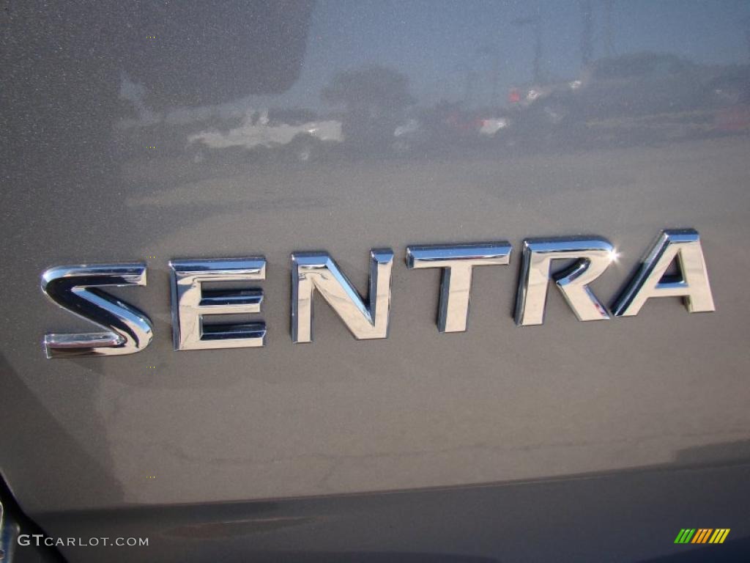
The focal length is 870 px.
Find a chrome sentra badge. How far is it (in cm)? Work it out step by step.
Position in the image: (379, 292)
Edge pixels: (60, 306), (704, 270)
Size in the image = sqrt((704 - 60)^2 + (306 - 270)^2) = 645 px
True size: about 19.8 cm
Depth = focal length * true size / size in the image = 870 * 19.8 / 645 = 26.7 cm
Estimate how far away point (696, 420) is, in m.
0.307
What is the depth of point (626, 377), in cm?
29.6
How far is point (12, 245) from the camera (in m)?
0.252
